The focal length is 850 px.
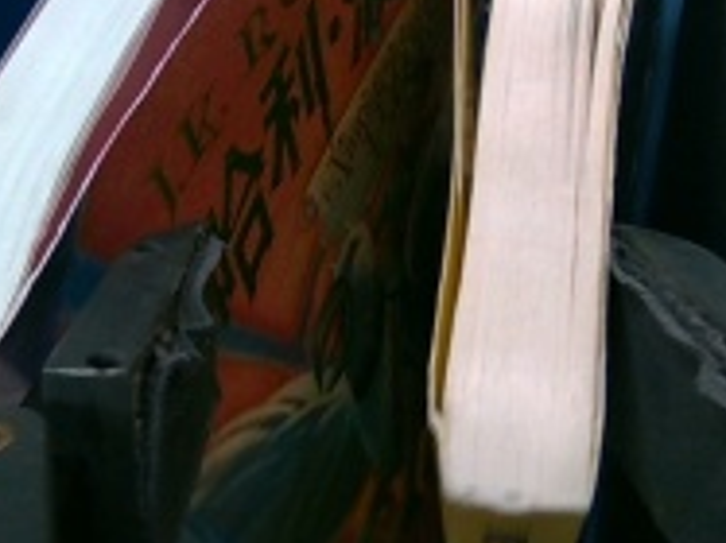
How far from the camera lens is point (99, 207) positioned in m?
0.084

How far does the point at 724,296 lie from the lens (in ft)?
0.265

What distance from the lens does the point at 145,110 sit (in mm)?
101

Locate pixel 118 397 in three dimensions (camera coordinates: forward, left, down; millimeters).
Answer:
(68, 20, 10)

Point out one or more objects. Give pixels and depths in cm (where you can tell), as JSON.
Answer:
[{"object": "yellow-spined book", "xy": [529, 157]}, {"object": "white-edged book", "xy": [75, 60], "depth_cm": 10.1}]

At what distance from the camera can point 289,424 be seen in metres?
0.145

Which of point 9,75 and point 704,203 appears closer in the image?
point 9,75

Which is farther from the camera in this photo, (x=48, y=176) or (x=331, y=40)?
(x=331, y=40)

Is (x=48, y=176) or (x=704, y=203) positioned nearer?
(x=48, y=176)

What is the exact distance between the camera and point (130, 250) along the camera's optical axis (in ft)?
0.285

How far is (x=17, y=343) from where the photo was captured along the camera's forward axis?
0.072m

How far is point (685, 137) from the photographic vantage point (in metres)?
0.145

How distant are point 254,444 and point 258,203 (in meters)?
0.035

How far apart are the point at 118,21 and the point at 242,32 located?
1.9cm

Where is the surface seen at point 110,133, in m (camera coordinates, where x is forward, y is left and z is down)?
(0.096, 0.029, -0.016)

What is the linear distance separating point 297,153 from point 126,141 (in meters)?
0.042

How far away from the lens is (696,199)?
138 millimetres

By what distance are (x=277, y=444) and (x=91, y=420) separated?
0.075 metres
